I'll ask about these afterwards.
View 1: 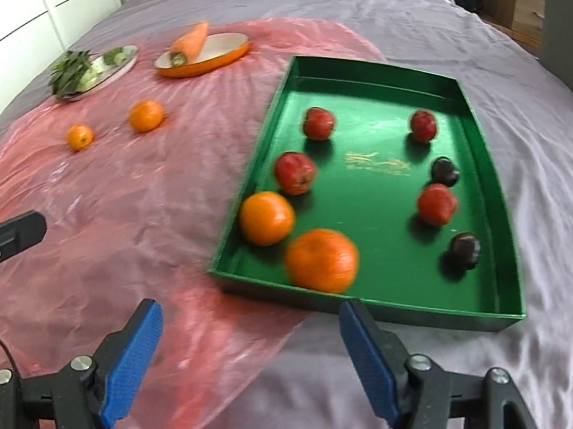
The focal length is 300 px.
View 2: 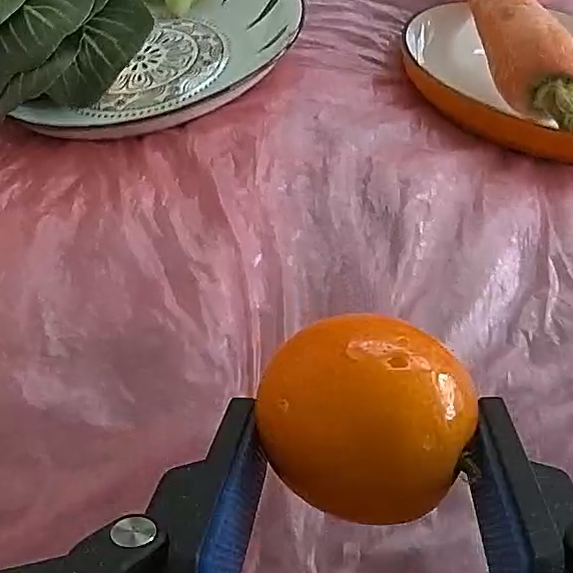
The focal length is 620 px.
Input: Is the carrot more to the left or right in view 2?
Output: right
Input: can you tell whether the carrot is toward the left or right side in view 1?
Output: left
